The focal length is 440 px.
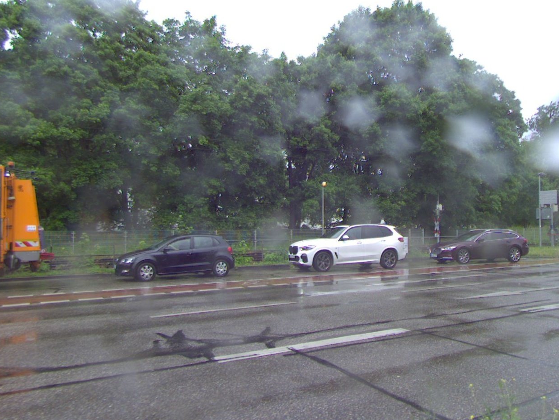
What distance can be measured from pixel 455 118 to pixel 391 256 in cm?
2065

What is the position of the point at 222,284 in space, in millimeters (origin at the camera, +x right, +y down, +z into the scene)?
(-1942, 2443, 15307)

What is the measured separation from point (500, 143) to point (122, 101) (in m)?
35.1

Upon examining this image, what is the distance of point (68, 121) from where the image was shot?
2576 cm

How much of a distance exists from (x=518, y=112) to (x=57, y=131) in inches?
1845

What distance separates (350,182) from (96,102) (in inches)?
741

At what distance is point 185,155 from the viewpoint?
35.7 metres

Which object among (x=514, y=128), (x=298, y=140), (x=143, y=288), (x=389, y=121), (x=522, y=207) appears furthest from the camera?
(x=522, y=207)

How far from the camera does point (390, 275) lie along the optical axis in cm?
1783

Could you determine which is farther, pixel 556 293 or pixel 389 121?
pixel 389 121

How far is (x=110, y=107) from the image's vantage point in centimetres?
2717

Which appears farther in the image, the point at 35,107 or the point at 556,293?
the point at 35,107

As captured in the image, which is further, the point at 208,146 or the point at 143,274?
the point at 208,146

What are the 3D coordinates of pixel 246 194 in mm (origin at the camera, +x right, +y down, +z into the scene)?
(-2369, -1081, 32138)

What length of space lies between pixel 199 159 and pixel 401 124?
55.5 feet

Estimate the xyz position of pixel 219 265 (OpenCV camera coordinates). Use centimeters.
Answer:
(-203, 181, 1527)

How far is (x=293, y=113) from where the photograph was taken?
1409 inches

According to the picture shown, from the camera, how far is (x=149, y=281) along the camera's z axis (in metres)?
14.1

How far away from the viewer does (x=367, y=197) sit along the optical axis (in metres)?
38.2

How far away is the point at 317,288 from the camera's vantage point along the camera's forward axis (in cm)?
1648

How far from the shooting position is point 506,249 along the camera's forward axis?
800 inches

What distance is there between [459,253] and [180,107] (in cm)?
1764

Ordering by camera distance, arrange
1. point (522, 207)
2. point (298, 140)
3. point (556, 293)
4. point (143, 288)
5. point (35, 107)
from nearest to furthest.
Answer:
point (556, 293), point (143, 288), point (35, 107), point (298, 140), point (522, 207)
